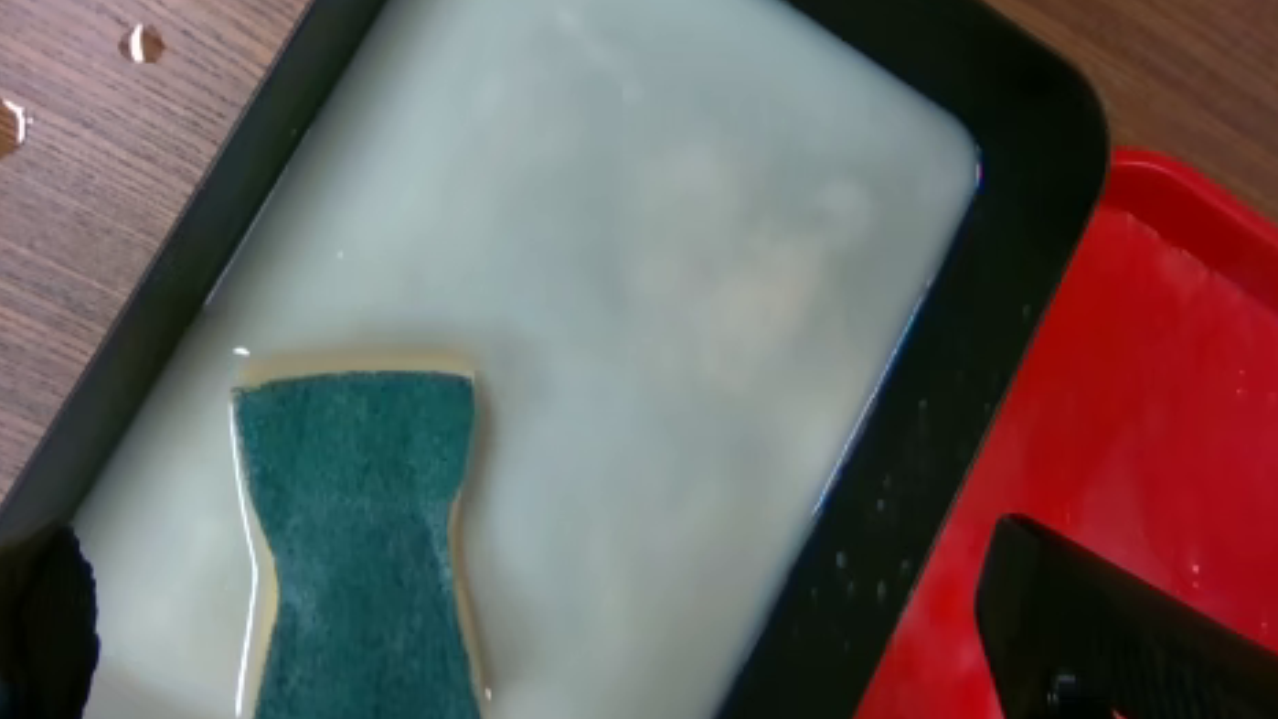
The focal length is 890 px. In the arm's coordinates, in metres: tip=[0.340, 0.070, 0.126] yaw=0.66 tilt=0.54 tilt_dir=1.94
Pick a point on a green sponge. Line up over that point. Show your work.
Green sponge: at (355, 426)
Going straight down, the gripper lands at: (449, 431)
Offset right in the image: about -0.021 m
Offset up in the image: about 0.001 m
Image right, in the arm's axes = (cos(yaw), sin(yaw)) = (cos(0.66), sin(0.66)) = (0.790, 0.613)
Image up, in the arm's axes = (-sin(yaw), cos(yaw)) = (-0.613, 0.790)
Move = offset right * image right + offset up * image up = -0.021 * (0.790, 0.613) + 0.001 * (-0.613, 0.790) = (-0.017, -0.012) m
Goal = tip + move = (0.340, 0.070) + (-0.017, -0.012) = (0.323, 0.058) m
Distance to move = sqrt((-0.017)^2 + (-0.012)^2) = 0.021 m
Lined up before moving (within 0.02 m)? 0.021 >= 0.02, so no
